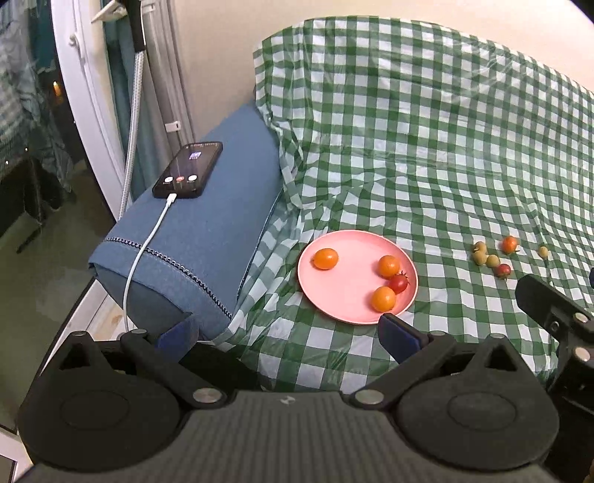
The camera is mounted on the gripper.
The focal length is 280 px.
Relative to the camera, is pixel [256, 252] nearer than pixel [134, 91]? Return a boolean.
Answer:
true
How far does the camera sit from pixel [84, 286]? Tell me briefly.
Answer:
In camera coordinates, pixel [84, 286] has a depth of 0.885 m.
How far is pixel [377, 410] from where the picture was taken? Answer in a sentence.
Answer:
In this image, the depth of pixel [377, 410] is roughly 0.054 m.
How much farther off is pixel [264, 94] than pixel [463, 300]? Answer in a sentence.
Answer:
Subtracting the depth of pixel [463, 300] from that of pixel [264, 94] gives 0.220 m.
Where along the depth axis is pixel [317, 311], counting from the camera? Tell me briefly.
Answer:
The photo places pixel [317, 311] at a depth of 0.398 m.
